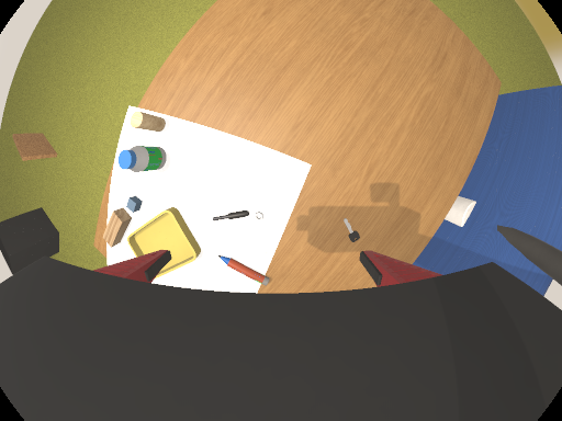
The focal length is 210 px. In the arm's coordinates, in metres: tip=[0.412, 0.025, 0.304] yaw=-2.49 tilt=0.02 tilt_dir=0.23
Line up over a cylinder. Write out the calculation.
Cylinder: at (147, 122)
Where the gripper would land: (278, 188)
Error right in the image ≈ -0.210 m
Error up in the image ≈ 0.124 m
Image right, in the arm's axes = (cos(yaw), sin(yaw)) = (cos(-2.49), sin(-2.49)) = (-0.795, -0.606)
Image up, in the arm's axes = (-sin(yaw), cos(yaw)) = (0.606, -0.795)
Move = error right × image right + error up × image up = -0.210 × (-0.795, -0.606) + 0.124 × (0.606, -0.795) = (0.242, 0.029) m
New position = tip + move = (0.412, 0.025) + (0.242, 0.029) = (0.654, 0.054) m
Length of the move = √(0.242² + 0.029²) = 0.244 m
Lined up before moving (within 0.02 m)? 0.244 ≥ 0.02, so no
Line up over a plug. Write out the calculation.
Plug: at (233, 215)
Where the gripper would land: (278, 188)
Error right in the image ≈ -0.077 m
Error up in the image ≈ -0.043 m
Image right, in the arm's axes = (cos(yaw), sin(yaw)) = (cos(-2.49), sin(-2.49)) = (-0.795, -0.606)
Image up, in the arm's axes = (-sin(yaw), cos(yaw)) = (0.606, -0.795)
Move = error right × image right + error up × image up = -0.077 × (-0.795, -0.606) + (-0.043) × (0.606, -0.795) = (0.035, 0.081) m
New position = tip + move = (0.412, 0.025) + (0.035, 0.081) = (0.447, 0.106) m
Length of the move = √(0.035² + 0.081²) = 0.088 m
Lined up before moving (within 0.02 m)? 0.088 ≥ 0.02, so no
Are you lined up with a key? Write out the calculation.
Key: at (352, 235)
Where the gripper would land: (278, 188)
Error right in the image ≈ 0.135 m
Error up in the image ≈ -0.083 m
Image right, in the arm's axes = (cos(yaw), sin(yaw)) = (cos(-2.49), sin(-2.49)) = (-0.795, -0.606)
Image up, in the arm's axes = (-sin(yaw), cos(yaw)) = (0.606, -0.795)
Move = error right × image right + error up × image up = 0.135 × (-0.795, -0.606) + (-0.083) × (0.606, -0.795) = (-0.158, -0.016) m
New position = tip + move = (0.412, 0.025) + (-0.158, -0.016) = (0.254, 0.009) m
Length of the move = √((-0.158)² + (-0.016)²) = 0.159 m
Lined up (within 0.02 m)? 0.159 ≥ 0.02, so no
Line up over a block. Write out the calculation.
Block: at (134, 204)
Where the gripper would land: (278, 188)
Error right in the image ≈ -0.282 m
Error up in the image ≈ -0.020 m
Image right, in the arm's axes = (cos(yaw), sin(yaw)) = (cos(-2.49), sin(-2.49)) = (-0.795, -0.606)
Image up, in the arm's axes = (-sin(yaw), cos(yaw)) = (0.606, -0.795)
Move = error right × image right + error up × image up = -0.282 × (-0.795, -0.606) + (-0.020) × (0.606, -0.795) = (0.212, 0.187) m
New position = tip + move = (0.412, 0.025) + (0.212, 0.187) = (0.624, 0.212) m
Length of the move = √(0.212² + 0.187²) = 0.283 m
Lined up before moving (within 0.02 m)? 0.283 ≥ 0.02, so no
